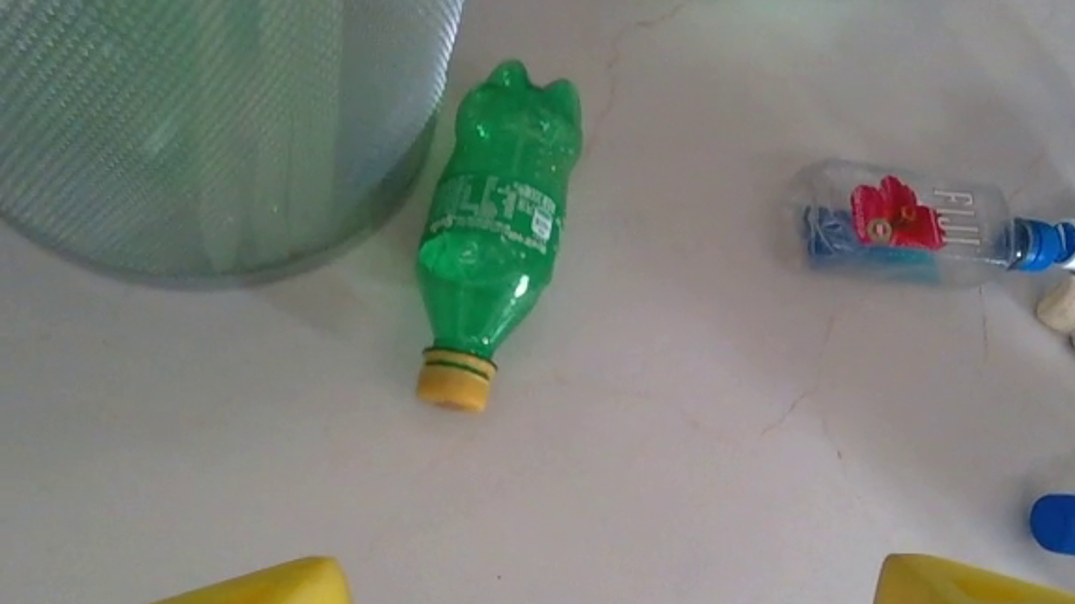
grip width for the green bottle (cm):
6
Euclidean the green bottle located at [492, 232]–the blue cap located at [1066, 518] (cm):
32
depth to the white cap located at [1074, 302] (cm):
43
